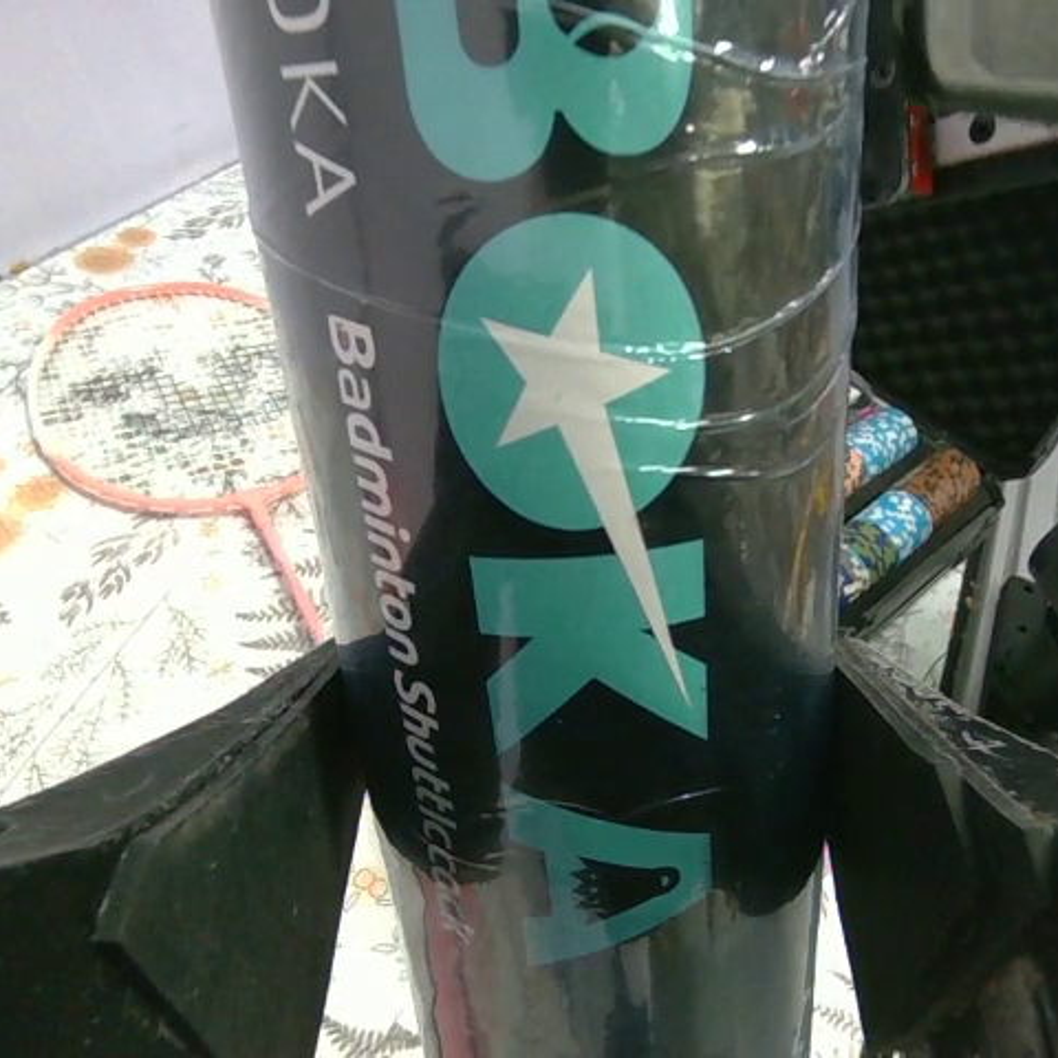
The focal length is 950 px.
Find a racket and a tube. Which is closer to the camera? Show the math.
Racket: at (157, 397), depth ≈ 62.0 cm
Tube: at (554, 175), depth ≈ 7.8 cm
Depths: 7.8 < 62.0
Closer: tube
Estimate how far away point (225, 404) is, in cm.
62.7
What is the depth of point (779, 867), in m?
0.120
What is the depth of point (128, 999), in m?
0.066
